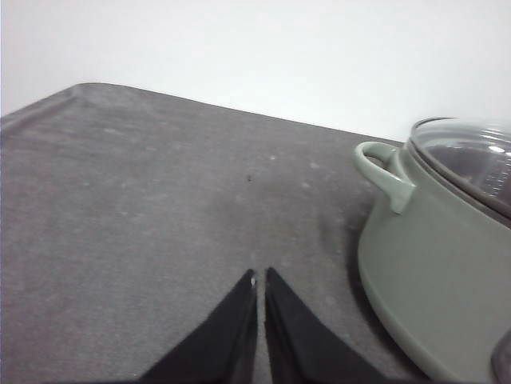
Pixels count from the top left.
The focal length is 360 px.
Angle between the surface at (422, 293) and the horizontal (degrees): 89°
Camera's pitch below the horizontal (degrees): 29°
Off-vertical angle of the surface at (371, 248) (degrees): 1°
